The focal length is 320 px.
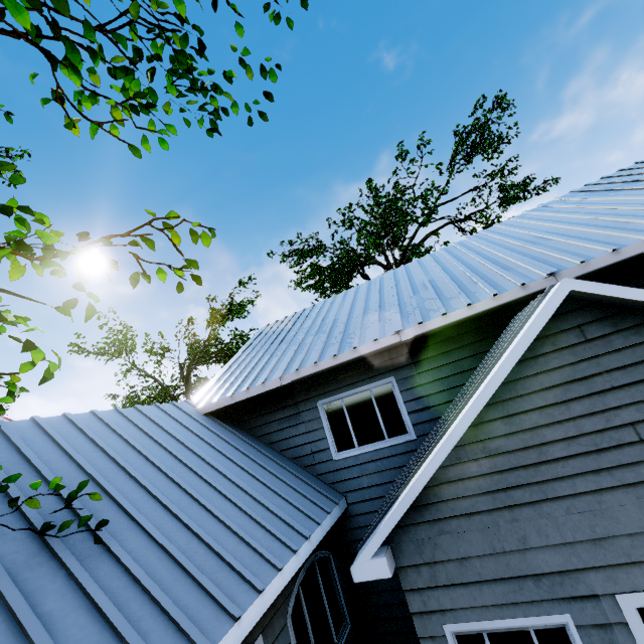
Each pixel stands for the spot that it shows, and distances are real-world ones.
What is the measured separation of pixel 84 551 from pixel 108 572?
40cm

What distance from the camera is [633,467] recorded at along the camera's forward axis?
11.1 feet

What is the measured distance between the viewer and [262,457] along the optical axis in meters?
7.55

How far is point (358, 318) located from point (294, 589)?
5.93m

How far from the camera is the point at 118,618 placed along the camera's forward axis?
10.5ft

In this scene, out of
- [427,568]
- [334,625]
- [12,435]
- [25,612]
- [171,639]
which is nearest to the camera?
[25,612]

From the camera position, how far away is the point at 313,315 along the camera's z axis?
39.6 ft

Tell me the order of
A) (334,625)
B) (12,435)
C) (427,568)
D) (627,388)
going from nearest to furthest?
(627,388) → (427,568) → (12,435) → (334,625)

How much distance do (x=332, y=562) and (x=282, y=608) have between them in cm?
201

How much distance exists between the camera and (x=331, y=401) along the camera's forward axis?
7.82 meters

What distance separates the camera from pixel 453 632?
12.3ft

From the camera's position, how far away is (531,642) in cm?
352

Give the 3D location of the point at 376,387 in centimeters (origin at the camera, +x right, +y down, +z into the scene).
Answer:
(128, 153, 749)

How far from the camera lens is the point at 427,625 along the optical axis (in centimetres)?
386

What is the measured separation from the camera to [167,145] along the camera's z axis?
12.0 ft

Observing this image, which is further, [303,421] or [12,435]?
[303,421]

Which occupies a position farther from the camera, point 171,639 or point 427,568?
point 427,568

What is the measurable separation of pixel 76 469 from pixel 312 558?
4.43m

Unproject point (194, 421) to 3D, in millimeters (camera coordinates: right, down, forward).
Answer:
(-3132, 2438, 7922)

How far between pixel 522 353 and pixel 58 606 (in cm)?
543

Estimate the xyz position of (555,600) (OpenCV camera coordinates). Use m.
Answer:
(2.51, 2.99, 3.46)

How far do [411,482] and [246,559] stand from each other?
261 cm

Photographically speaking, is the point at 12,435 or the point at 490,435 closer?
the point at 490,435
